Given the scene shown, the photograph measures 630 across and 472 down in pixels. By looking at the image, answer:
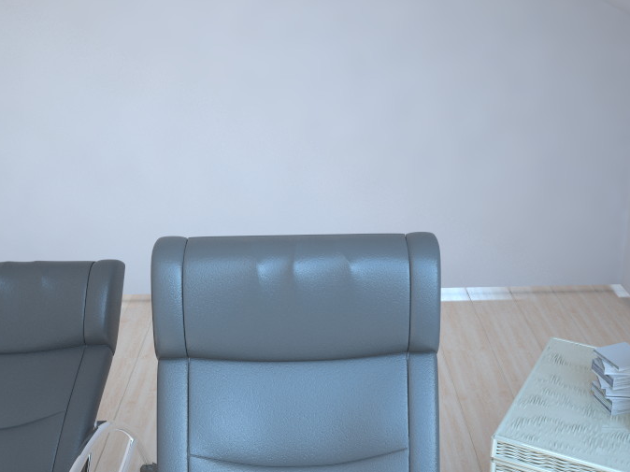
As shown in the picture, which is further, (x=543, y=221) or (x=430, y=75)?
(x=543, y=221)

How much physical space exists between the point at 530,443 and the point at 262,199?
2.33 m

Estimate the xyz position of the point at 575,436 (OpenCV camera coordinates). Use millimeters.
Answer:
(811, 625, 2588)

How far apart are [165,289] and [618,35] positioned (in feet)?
10.3

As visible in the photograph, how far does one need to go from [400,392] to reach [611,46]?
2873mm

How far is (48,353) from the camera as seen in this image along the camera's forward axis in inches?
107

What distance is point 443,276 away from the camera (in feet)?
15.4

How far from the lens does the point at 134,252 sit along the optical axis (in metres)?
4.62

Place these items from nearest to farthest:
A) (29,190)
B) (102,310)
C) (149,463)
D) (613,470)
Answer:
(613,470)
(102,310)
(149,463)
(29,190)

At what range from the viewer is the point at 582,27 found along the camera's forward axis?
13.8 feet

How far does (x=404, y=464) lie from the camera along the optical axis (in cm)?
203

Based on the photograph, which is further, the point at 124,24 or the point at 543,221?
the point at 543,221

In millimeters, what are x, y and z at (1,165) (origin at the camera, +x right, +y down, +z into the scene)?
(-1653, -372, 4429)

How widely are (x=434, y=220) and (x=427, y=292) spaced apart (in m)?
2.54

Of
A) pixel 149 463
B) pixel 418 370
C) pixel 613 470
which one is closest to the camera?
pixel 418 370

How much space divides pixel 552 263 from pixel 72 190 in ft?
8.81

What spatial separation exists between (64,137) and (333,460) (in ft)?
9.45

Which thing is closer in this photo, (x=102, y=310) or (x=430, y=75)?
(x=102, y=310)

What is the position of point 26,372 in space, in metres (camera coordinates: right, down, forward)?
(-0.91, 0.43, 2.68)

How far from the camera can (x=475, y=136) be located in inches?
173

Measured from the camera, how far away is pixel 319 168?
446 cm

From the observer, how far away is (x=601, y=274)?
4705 mm

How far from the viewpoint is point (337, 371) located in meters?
2.14
